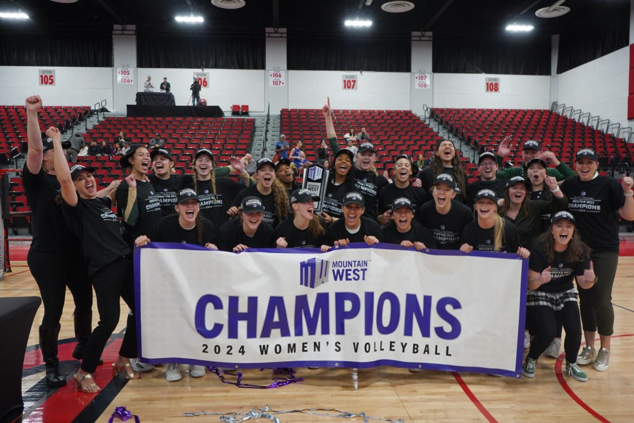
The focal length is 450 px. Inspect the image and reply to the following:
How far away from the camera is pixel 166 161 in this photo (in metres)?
4.79

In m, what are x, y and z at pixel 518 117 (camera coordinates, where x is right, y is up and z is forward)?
(9.95, 4.64, 22.38)

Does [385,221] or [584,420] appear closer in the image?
[584,420]

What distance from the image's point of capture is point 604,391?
384 cm

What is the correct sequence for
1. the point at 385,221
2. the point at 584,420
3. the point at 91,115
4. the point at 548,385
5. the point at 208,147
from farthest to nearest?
the point at 91,115 > the point at 208,147 > the point at 385,221 > the point at 548,385 > the point at 584,420

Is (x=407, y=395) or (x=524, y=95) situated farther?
(x=524, y=95)

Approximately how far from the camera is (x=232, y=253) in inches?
156

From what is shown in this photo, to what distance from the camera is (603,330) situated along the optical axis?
4.30 meters

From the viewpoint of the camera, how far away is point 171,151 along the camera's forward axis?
1596cm

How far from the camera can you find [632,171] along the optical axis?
50.8ft

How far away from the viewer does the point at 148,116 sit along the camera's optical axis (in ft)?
68.5

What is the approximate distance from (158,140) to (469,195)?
43.4ft

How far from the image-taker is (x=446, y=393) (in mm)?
3785

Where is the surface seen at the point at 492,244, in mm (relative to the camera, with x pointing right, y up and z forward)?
(1605, -298, 4141)

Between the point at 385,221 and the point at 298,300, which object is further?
the point at 385,221

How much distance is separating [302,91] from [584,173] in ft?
68.3

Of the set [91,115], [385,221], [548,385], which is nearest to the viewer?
[548,385]

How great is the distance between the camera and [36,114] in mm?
3428

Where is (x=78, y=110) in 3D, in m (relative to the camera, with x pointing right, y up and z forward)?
(-11.47, 4.85, 21.78)

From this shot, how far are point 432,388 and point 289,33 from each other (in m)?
22.6

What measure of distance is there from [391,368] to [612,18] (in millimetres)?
23418

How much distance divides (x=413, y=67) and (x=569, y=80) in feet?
26.9

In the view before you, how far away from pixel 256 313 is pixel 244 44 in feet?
72.7
